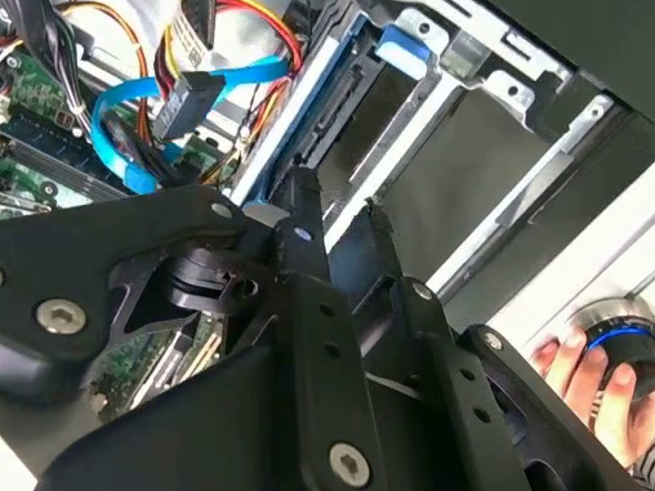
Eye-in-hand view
Query: From the camera's point of view, which is nearer: the spot at (423, 54) or the spot at (266, 205)?
Result: the spot at (266, 205)
Query: What depth does the camera see the spot at (166, 414) at (inches)?
Result: 2.5 inches
Query: I need to know if the spot at (165, 365) is closer than 20 inches to the camera.
Result: yes
Query: Figure out the depth difference between the spot at (653, 476) and the closer spot at (534, 245)
Use inches.
Result: 18.7 inches
Query: What's the camera's distance to the spot at (168, 35) (inches)?
Result: 6.7 inches
